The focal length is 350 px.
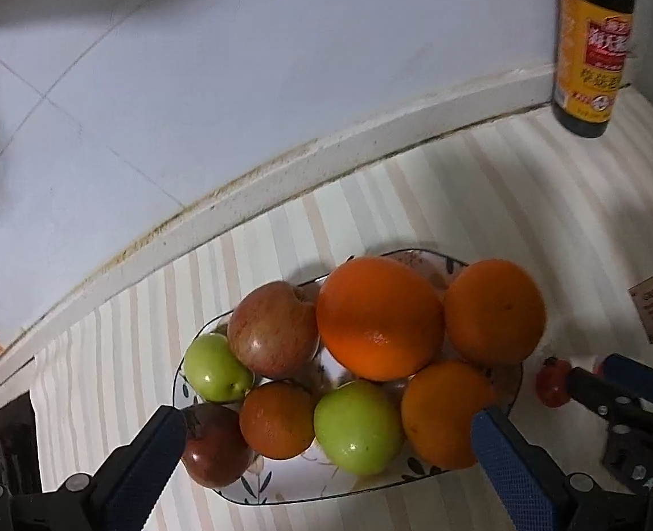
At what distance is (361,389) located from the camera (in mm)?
198

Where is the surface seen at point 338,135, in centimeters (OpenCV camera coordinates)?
(1.1, -11.7, 29.8)

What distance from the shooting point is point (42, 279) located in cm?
32.4

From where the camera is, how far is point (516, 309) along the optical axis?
0.16 metres

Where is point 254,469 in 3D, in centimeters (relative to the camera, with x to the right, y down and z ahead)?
(-5.7, 15.8, 23.5)

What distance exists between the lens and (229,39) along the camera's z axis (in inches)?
7.72

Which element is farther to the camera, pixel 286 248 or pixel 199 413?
pixel 286 248

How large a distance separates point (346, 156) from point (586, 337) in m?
0.25

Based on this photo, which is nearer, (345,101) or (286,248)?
(345,101)

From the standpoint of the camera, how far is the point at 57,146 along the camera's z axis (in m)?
0.21

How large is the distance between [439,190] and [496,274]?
13.7 centimetres

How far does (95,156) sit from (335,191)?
0.22 meters

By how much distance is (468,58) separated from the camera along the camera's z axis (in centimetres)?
25.1

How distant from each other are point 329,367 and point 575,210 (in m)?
0.24

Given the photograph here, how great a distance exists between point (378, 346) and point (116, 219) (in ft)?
0.93

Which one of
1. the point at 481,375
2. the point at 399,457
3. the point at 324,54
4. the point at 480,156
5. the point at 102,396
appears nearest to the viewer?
the point at 481,375

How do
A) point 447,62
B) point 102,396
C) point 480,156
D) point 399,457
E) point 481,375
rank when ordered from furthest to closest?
point 102,396, point 480,156, point 447,62, point 399,457, point 481,375

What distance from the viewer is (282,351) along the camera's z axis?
8.57 inches

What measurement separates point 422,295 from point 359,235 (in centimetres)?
11.9

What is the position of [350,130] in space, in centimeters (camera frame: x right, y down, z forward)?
(2.1, -12.1, 29.6)

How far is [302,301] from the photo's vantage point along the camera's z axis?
229 millimetres

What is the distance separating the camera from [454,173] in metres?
0.29

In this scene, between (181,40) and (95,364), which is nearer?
(181,40)
